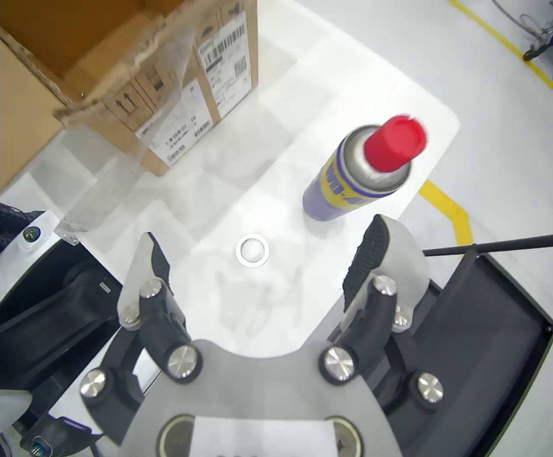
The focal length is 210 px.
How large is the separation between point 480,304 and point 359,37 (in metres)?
1.437

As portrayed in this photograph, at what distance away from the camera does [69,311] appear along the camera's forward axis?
0.565m

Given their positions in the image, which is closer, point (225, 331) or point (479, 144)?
point (225, 331)

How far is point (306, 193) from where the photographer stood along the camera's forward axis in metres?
0.293

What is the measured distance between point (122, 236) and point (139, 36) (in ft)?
1.213

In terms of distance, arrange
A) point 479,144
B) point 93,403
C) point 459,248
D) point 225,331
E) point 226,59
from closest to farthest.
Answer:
point 93,403, point 226,59, point 225,331, point 459,248, point 479,144

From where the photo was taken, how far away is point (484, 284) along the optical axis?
50.3 cm

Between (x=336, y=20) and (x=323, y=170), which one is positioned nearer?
(x=323, y=170)

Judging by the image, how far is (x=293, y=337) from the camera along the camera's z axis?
0.971 feet

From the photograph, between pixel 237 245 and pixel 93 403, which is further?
pixel 237 245

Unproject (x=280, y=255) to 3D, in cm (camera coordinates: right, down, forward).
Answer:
(1.7, 5.2, 31.0)

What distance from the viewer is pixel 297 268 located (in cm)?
30.8

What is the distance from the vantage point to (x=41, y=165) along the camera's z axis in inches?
12.79

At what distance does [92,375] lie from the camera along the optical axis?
0.065m

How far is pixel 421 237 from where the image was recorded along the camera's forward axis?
0.928 m

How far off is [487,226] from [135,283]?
1437 mm

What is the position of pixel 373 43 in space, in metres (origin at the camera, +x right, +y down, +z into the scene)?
(0.624, -1.039, 1.124)

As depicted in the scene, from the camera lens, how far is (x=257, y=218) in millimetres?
319

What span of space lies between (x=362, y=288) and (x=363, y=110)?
14.21 inches

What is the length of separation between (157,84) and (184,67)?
0.033 metres

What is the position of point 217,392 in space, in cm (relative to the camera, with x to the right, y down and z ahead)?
(-1.3, 4.5, 5.2)

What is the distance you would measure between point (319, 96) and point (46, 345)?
2.859 ft

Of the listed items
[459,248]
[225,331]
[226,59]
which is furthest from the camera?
[459,248]
